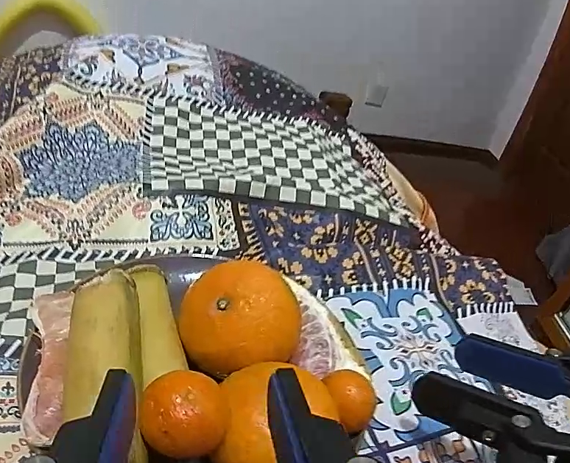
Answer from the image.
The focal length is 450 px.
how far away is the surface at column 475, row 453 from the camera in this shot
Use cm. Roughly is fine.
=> 24 cm.
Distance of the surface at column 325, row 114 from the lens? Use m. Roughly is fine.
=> 0.62 m.
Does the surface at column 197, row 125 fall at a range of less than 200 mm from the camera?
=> Nope.
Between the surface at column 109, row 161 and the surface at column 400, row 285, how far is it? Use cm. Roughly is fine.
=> 29 cm.
